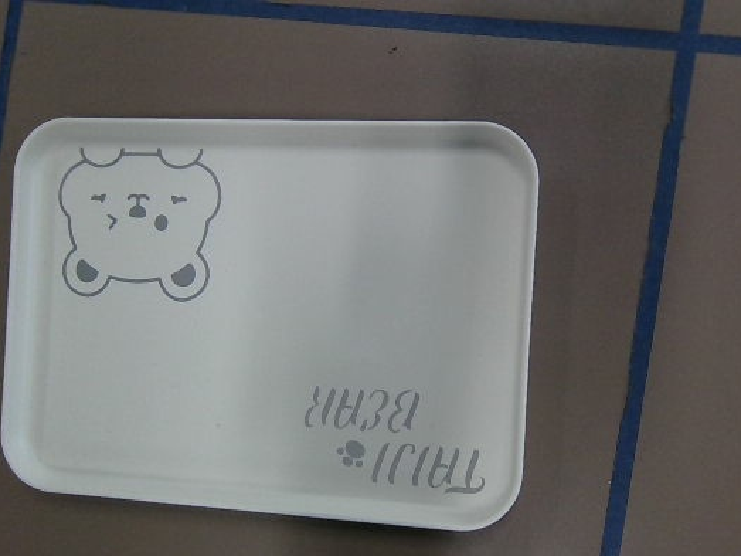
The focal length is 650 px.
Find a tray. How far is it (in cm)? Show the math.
Position in the image: (271, 315)
Endpoints: (9, 301), (528, 329)
Apparent size = √((528 − 9)² + (329 − 301)²) = 520 px
Actual size ≈ 30.9 cm
Distance = focal length × actual size / apparent size = 650 × 30.9 / 520 = 38.6 cm
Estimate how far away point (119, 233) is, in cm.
39.3
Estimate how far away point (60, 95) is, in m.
0.401
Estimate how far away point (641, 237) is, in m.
0.354
